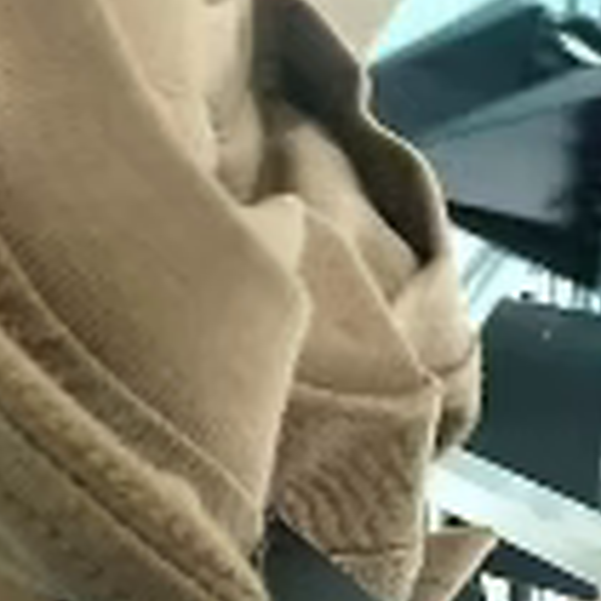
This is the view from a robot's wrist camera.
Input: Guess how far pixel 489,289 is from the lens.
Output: 67.8 cm.
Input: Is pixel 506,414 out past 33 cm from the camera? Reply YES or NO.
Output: YES.
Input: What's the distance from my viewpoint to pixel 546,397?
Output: 62.2 cm.
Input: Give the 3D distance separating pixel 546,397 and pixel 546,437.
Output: 2.0 cm.
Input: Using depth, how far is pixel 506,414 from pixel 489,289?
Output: 7.6 cm.
